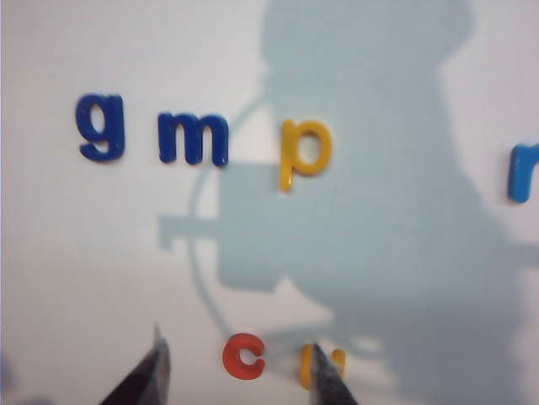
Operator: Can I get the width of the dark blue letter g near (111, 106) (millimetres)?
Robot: The true width of the dark blue letter g near (111, 106) is 23 mm.
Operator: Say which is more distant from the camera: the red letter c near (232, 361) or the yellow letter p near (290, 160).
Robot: Given the red letter c near (232, 361) and the yellow letter p near (290, 160), the farther one from the lens is the red letter c.
